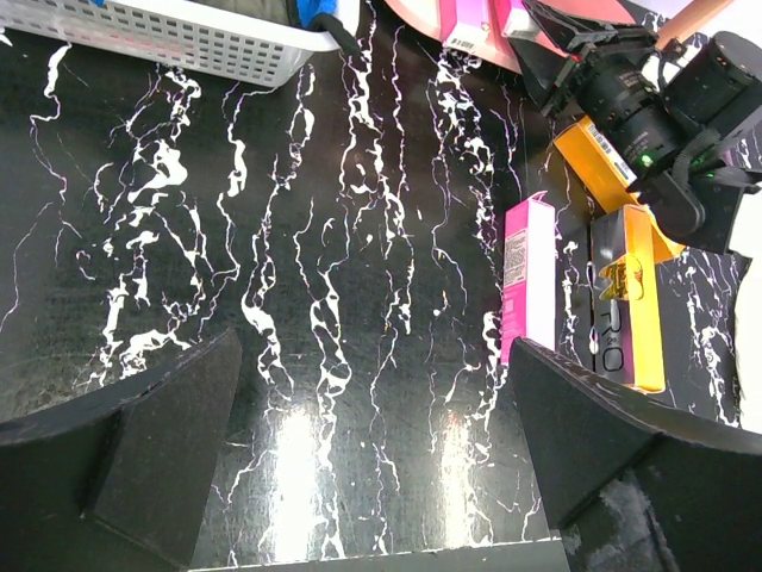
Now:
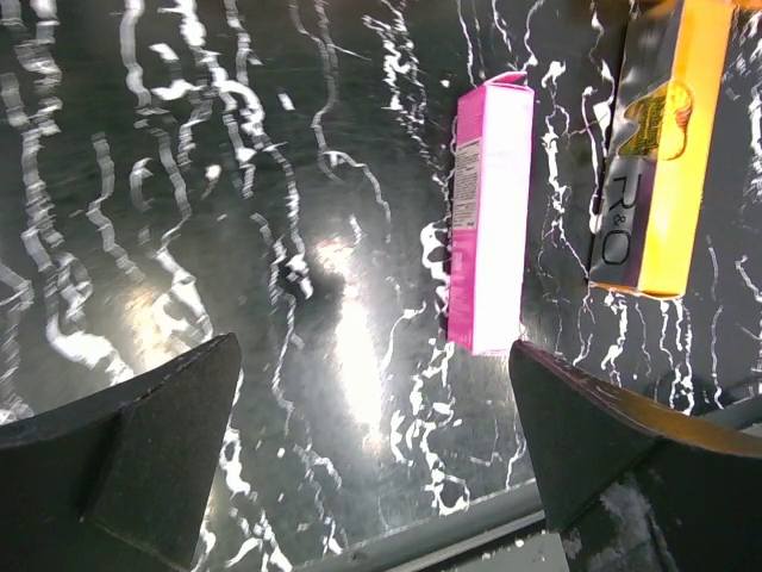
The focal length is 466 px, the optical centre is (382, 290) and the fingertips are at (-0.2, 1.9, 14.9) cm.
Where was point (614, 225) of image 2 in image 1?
[608, 345]
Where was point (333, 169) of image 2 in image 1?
[438, 260]
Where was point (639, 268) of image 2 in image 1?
[633, 368]
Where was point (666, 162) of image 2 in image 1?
[634, 301]
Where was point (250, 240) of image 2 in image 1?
[380, 285]
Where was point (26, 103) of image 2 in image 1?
[279, 170]
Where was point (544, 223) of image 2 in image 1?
[561, 335]
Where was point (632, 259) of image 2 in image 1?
[626, 363]
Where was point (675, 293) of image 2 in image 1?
[659, 388]
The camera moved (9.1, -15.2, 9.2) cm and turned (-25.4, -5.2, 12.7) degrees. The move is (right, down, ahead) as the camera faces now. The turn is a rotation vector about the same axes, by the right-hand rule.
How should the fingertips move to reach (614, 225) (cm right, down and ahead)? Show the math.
In image 1: (608, 345)
Lens distortion: small
Corrected for the turn = (608, 345) rotated by (25.4, 5.2, -12.7) degrees = (666, 66)
Parallax in y = 66 − 225 = -159 px
Pixels from centre = 66 − 290 = -224 px
Depth = (focal length × move down − pixels from centre × move ahead) / parallax = (466 × (-15.2) − (-224) × 9.2) / (-159) = (-7083.2 − (-2060.8)) / (-159) = -5022.4 / (-159) = 31.6 cm
Right of the camera ≈ 15.9 cm
Down from the camera ≈ -4.4 cm
Offset = (right, down, depth) − fingertips = (15.9, -4.4, 31.6) − (-0.2, 1.9, 14.9) = (16.1, -6.3, 16.7) cm
Between the fingers? no
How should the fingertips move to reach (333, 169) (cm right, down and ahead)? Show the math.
In image 1: (438, 260)
Lens distortion: small
Corrected for the turn = (438, 260) rotated by (25.4, 5.2, -12.7) degrees = (459, 10)
Parallax in y = 10 − 169 = -159 px
Pixels from centre = 10 − 290 = -280 px
Depth = (focal length × move down − pixels from centre × move ahead) / parallax = (466 × (-15.2) − (-280) × 9.2) / (-159) = (-7083.2 − (-2576)) / (-159) = -4507.2 / (-159) = 28.3 cm
Right of the camera = (x − centre x) × depth / focal length = (333 − 382) × 28.3 / 466 = -3.0 cm
Down from the camera = (y − centre y) × depth / focal length = (169 − 290) × 28.3 / 466 = -7.3 cm
Offset = (right, down, depth) − fingertips = (-3.0, -7.3, 28.3) − (-0.2, 1.9, 14.9) = (-2.8, -9.2, 13.4) cm
Between the fingers? no
